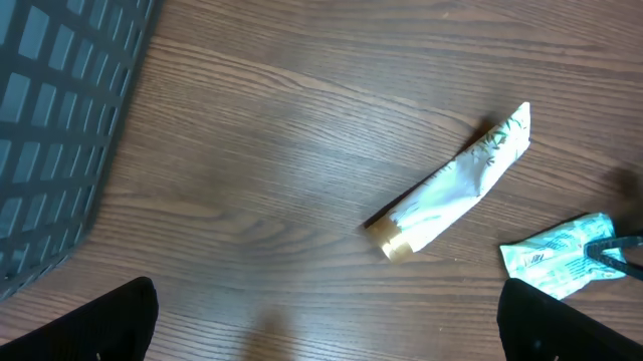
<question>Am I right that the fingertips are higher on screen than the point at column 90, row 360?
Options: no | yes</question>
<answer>yes</answer>
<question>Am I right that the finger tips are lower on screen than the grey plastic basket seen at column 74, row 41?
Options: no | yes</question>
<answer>yes</answer>
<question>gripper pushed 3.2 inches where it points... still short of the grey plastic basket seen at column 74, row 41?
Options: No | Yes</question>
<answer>Yes</answer>
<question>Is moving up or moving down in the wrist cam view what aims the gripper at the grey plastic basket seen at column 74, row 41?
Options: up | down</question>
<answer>up</answer>
